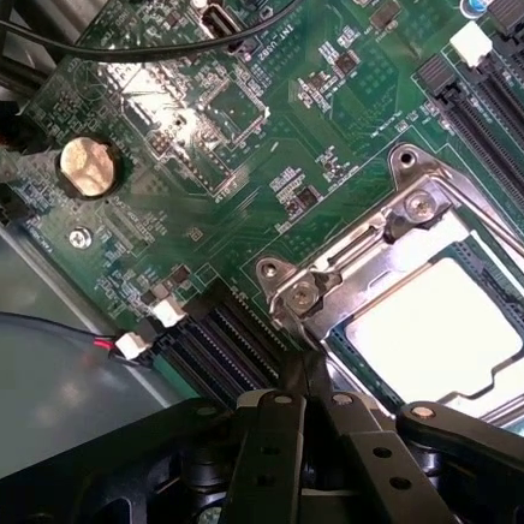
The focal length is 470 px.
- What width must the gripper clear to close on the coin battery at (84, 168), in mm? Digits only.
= 21
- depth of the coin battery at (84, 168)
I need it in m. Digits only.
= 0.160
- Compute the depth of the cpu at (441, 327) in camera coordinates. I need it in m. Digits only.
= 0.147
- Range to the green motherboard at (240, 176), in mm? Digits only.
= 155
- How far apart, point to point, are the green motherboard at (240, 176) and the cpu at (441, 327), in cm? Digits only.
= 8.0
